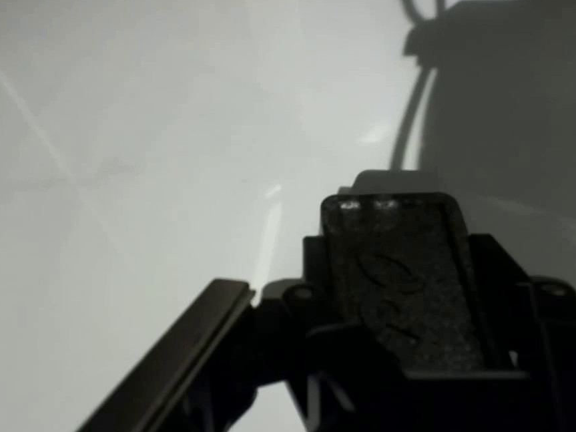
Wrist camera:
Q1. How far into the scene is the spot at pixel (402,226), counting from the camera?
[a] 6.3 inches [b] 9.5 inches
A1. [a]

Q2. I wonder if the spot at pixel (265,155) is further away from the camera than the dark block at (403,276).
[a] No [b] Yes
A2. [b]

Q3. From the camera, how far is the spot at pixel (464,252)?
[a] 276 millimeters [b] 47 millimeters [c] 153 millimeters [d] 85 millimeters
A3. [c]

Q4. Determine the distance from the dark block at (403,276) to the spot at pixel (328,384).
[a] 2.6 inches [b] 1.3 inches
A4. [a]

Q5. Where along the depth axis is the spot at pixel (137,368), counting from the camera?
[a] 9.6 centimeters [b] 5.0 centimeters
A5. [a]

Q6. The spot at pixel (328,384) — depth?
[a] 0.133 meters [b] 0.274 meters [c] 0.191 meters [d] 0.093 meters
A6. [d]

